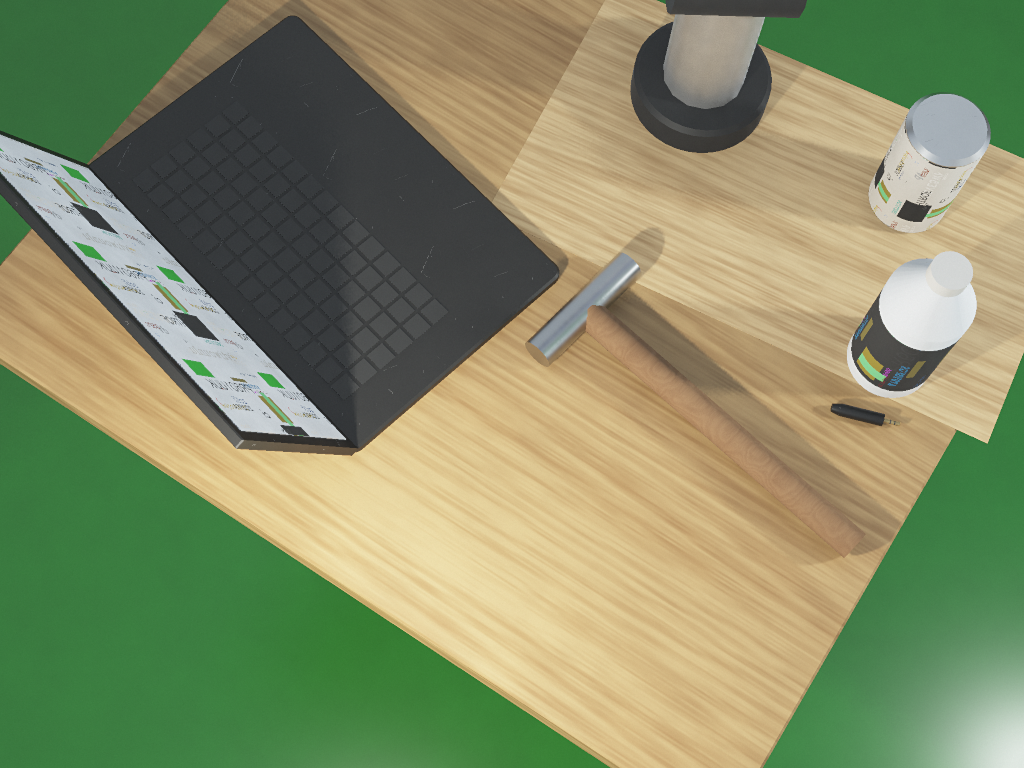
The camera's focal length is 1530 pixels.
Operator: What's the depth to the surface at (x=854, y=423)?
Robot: around 4.0 feet
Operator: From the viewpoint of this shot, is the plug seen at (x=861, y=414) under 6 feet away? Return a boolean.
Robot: true
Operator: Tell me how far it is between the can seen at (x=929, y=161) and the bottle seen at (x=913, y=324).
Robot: around 0.5 feet
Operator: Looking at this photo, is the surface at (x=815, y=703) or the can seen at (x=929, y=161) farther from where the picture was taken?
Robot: the surface at (x=815, y=703)
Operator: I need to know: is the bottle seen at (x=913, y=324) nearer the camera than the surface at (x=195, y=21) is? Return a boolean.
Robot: true
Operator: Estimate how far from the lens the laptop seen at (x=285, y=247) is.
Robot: around 4.1 feet
